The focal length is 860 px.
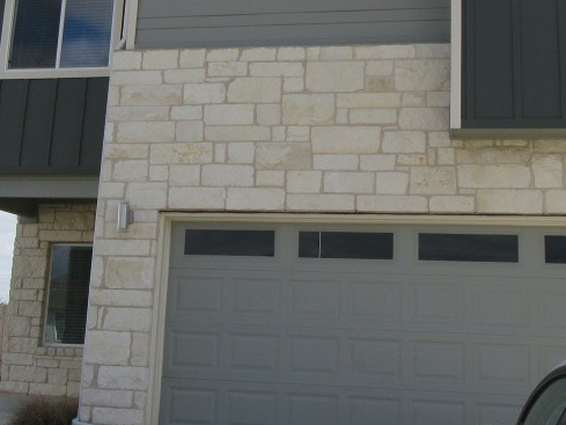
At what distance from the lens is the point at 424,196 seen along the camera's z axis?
854 cm

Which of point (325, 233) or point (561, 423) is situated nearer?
point (561, 423)

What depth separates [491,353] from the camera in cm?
841

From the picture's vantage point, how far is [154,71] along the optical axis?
9.43 meters

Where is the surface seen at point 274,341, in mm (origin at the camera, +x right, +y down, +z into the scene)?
(-83, 1292, 8882)

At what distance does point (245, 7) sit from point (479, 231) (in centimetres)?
351

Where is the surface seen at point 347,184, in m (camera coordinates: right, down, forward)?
(0.66, -0.29, 8.72)

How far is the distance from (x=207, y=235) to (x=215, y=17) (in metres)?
2.43

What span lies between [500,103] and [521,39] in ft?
2.19

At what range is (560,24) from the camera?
8003 mm

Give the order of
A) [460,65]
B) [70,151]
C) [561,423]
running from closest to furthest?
[561,423] → [460,65] → [70,151]

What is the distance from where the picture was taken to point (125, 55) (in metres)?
9.52

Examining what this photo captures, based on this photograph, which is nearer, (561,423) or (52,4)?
(561,423)

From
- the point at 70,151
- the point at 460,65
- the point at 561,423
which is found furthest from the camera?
the point at 70,151

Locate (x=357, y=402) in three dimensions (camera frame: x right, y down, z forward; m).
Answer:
(0.73, 1.85, 8.64)

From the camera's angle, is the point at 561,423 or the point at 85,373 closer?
the point at 561,423

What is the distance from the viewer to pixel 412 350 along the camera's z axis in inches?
338

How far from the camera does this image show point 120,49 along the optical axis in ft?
31.6

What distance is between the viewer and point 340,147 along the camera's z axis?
8791mm

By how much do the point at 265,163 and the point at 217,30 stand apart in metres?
1.68

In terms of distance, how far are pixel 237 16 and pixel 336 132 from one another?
1.81 meters

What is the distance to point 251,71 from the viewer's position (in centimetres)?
914

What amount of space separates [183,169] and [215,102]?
803 millimetres
